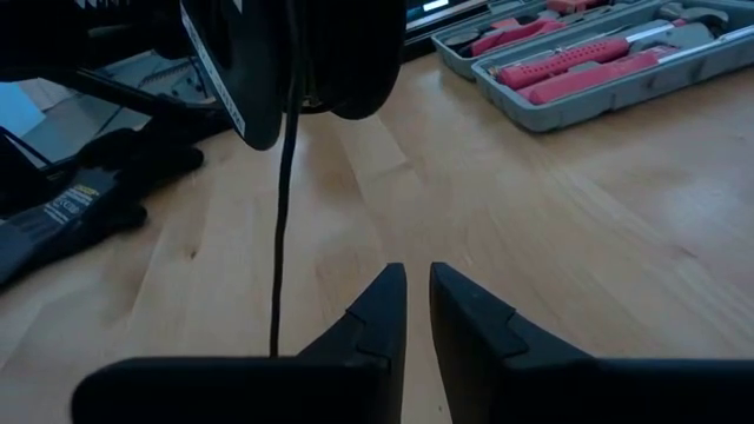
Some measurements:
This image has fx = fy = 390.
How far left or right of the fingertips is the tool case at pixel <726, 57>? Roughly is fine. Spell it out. twenty-three centimetres right
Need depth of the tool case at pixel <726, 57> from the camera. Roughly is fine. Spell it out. twenty-six centimetres
